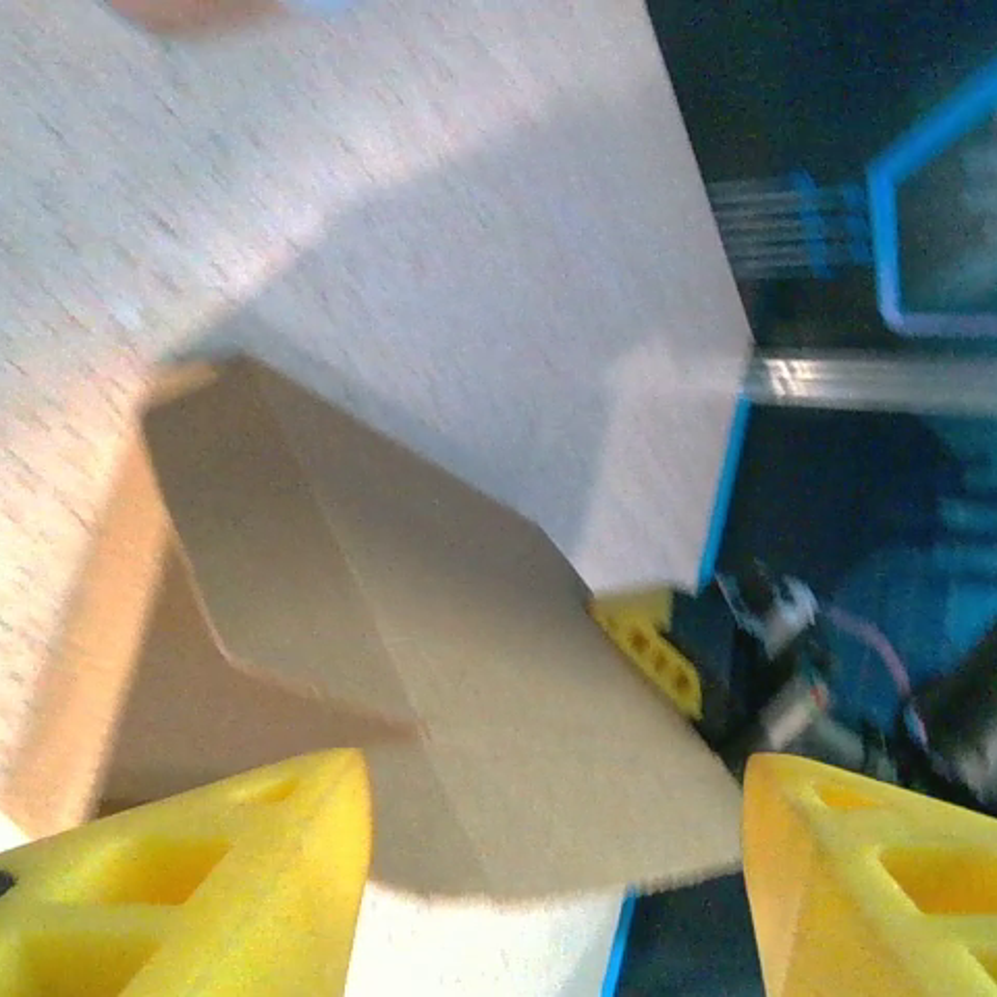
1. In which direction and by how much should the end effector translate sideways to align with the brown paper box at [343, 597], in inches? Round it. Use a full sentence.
The left/right displacement of the brown paper box at [343, 597] relative to the tool tip is 2 in left.
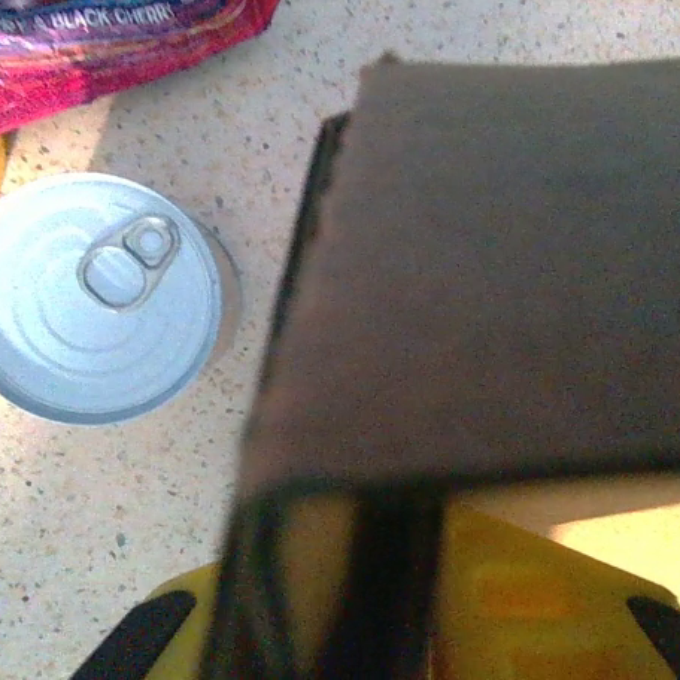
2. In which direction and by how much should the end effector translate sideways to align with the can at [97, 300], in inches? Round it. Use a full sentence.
The left/right displacement of the can at [97, 300] relative to the tool tip is 4 in left.
